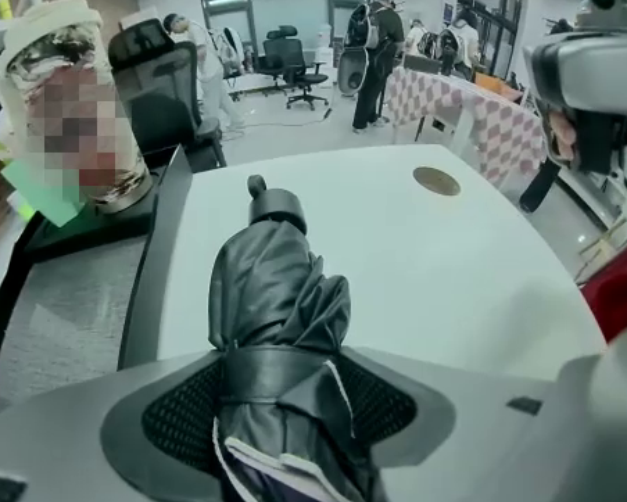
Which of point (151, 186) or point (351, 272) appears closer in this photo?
point (351, 272)

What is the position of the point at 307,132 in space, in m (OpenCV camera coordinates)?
(-0.038, -1.348, 2.198)

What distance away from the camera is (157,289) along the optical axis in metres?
0.114

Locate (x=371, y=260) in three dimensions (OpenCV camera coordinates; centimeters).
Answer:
(4.3, 0.7, 15.6)

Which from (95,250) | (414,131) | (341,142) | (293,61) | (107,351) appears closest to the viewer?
(107,351)

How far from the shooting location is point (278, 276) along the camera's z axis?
100 mm

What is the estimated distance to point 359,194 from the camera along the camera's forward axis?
0.206 meters

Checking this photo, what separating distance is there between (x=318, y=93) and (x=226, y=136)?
81.59 inches

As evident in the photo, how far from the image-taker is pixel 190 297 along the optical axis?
0.126m

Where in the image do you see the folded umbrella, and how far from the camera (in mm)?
[271,312], 94 mm

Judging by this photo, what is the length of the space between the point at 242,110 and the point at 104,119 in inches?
142.12

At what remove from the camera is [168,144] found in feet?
2.853

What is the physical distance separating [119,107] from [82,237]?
0.419 ft

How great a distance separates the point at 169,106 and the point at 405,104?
1.391 m

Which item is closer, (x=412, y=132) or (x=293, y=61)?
(x=412, y=132)

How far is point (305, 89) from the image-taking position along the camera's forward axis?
2.697m

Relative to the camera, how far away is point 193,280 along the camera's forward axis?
135 millimetres

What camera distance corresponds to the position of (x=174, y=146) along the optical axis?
0.187m
